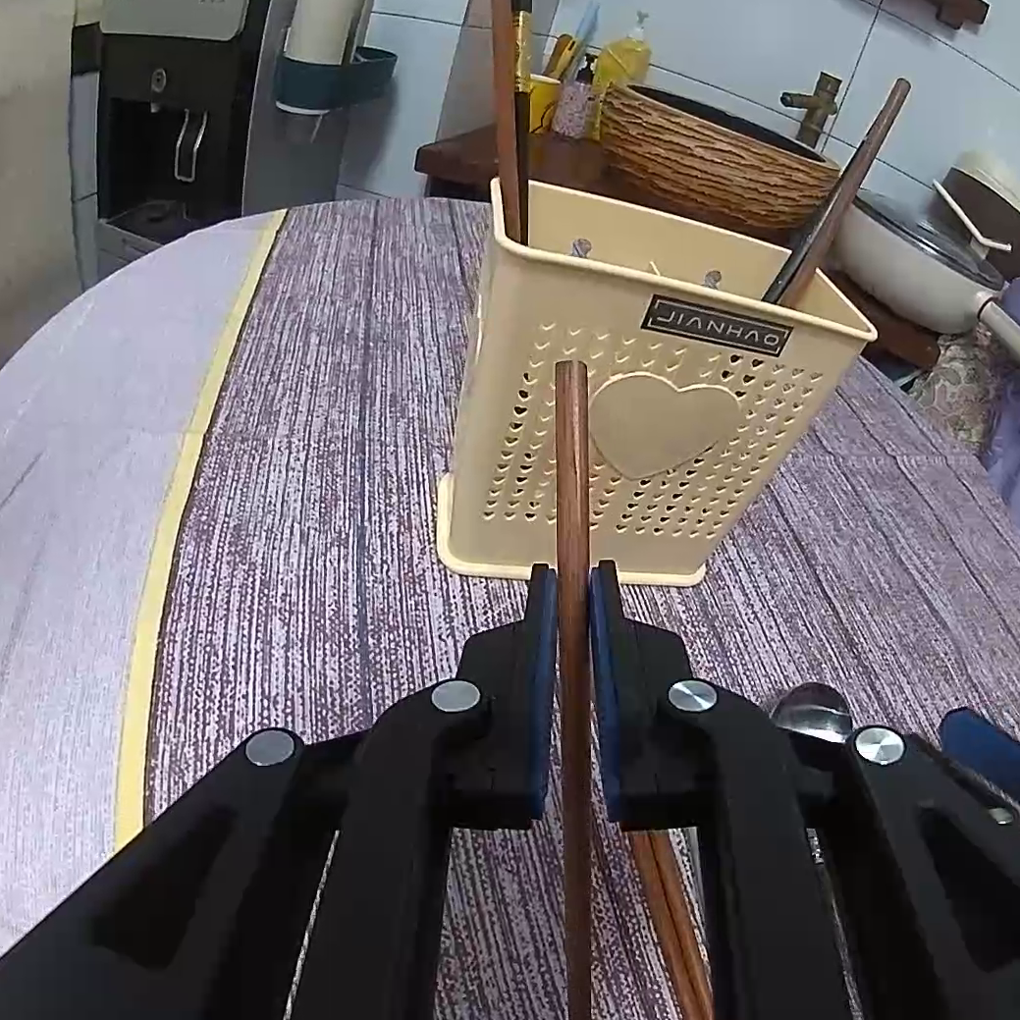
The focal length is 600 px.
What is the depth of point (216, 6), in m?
0.480
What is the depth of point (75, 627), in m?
0.170
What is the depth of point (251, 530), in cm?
23.9
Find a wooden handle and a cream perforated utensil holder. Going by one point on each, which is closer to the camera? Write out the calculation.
Wooden handle: at (569, 373), depth: about 13.4 cm
Cream perforated utensil holder: at (706, 382), depth: about 20.5 cm
Compare the depths: 13.4 < 20.5
Answer: wooden handle
